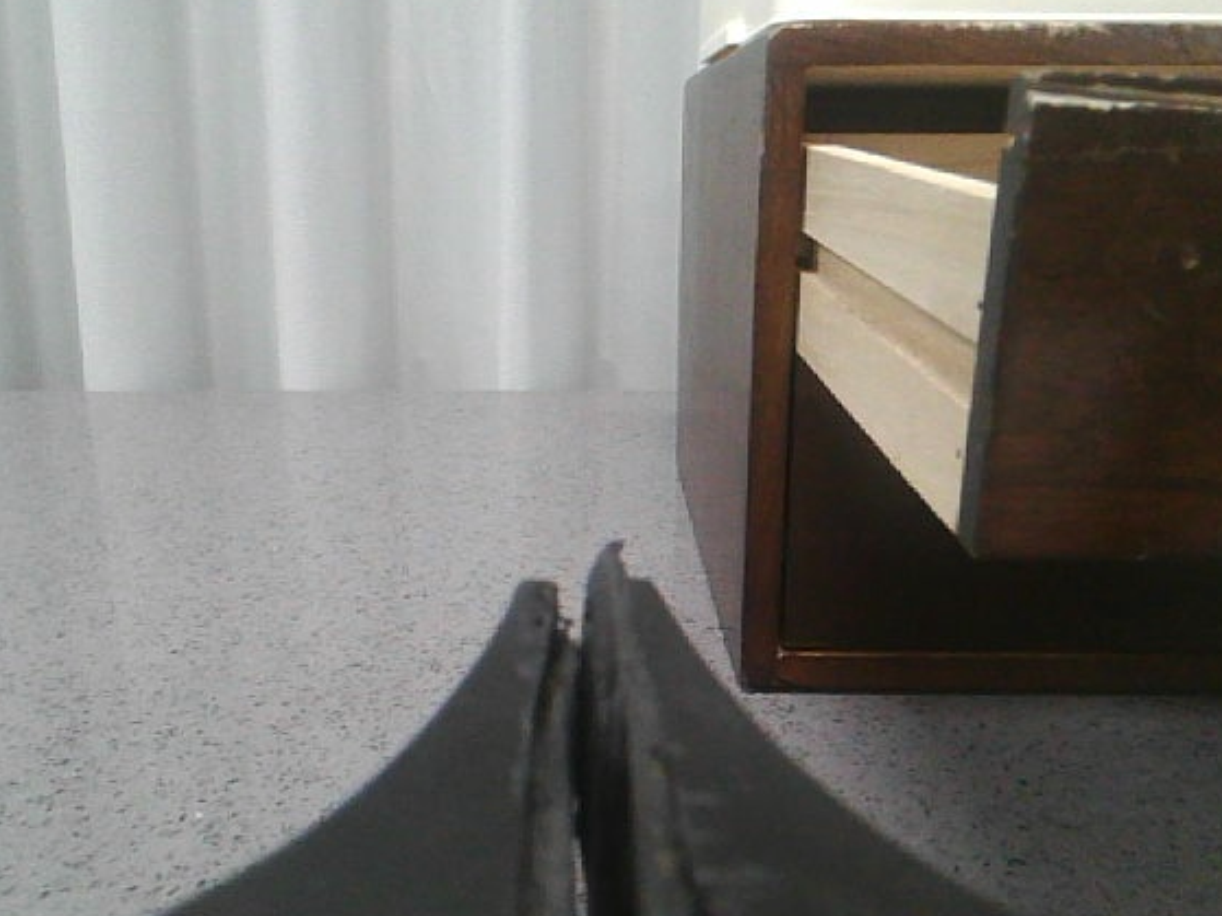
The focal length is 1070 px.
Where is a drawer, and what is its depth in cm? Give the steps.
Location: (1041, 307)
Edge pixels: (1041, 79), (1041, 556)
Apparent size = 556 - 79 = 477 px
Real size ≈ 7.8 cm
Distance from the camera = focal length × real size / apparent size = 1070 × 7.8 / 477 = 17.5 cm
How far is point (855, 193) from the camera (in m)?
0.267
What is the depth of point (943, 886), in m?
0.059
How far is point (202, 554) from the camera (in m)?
0.480
